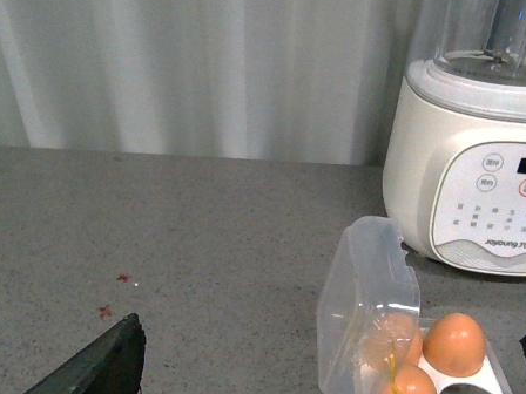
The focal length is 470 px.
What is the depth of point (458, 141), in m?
0.394
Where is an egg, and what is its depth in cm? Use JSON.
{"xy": [453, 342], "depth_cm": 32.1}
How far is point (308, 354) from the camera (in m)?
0.375
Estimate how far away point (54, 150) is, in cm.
69.9
